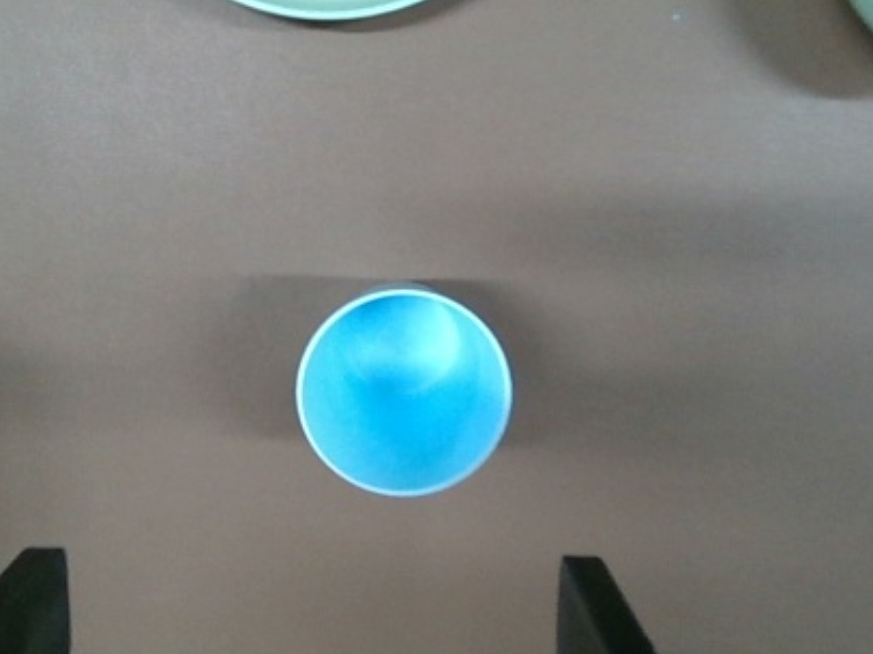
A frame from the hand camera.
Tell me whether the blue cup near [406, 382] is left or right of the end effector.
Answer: right
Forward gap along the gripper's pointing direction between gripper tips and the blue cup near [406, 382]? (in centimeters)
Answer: 21.6 centimeters
